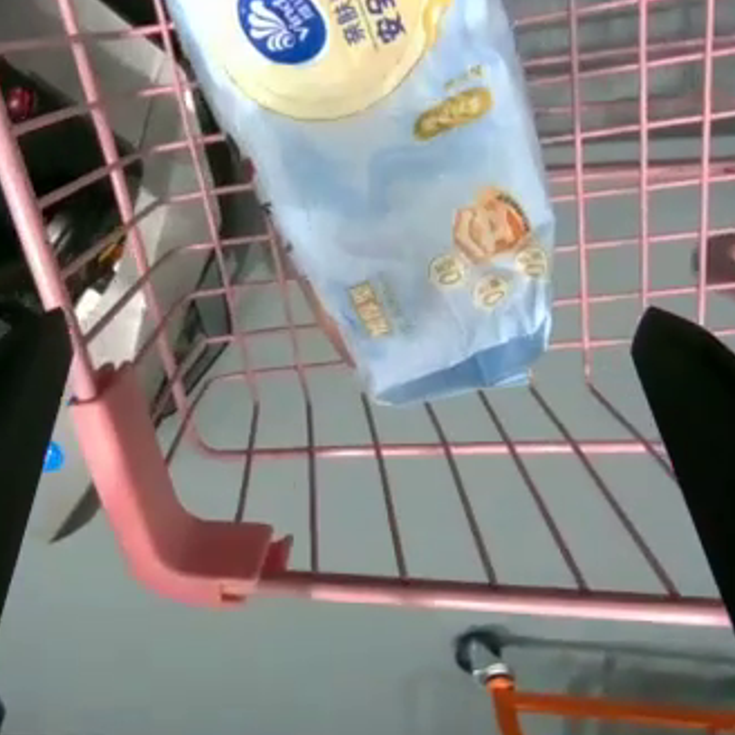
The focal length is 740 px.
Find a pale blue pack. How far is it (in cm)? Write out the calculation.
Location: (359, 160)
Edges: (259, 192), (532, 120)
Span in the image = sqrt((532 - 259)^2 + (192 - 120)^2) = 282 px
Real span: about 7.9 cm
Distance = focal length * real span / span in the image = 740 * 7.9 / 282 = 20.7 cm
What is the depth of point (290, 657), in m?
1.294
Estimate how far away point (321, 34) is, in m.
0.198
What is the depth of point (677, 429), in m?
0.118
